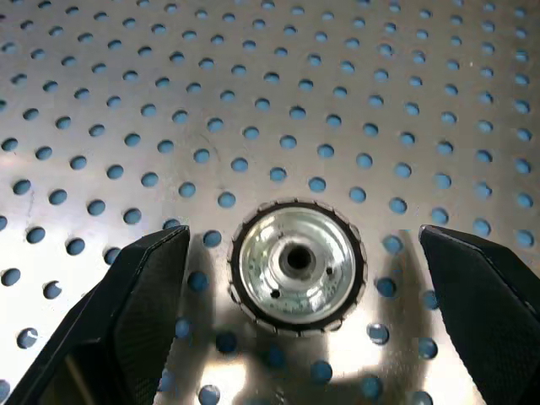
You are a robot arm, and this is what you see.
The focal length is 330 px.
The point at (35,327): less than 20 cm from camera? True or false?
true
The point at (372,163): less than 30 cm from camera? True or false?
true
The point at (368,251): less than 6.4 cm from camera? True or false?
false
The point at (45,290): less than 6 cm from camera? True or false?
false
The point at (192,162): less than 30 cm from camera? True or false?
true
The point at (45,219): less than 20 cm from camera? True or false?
true
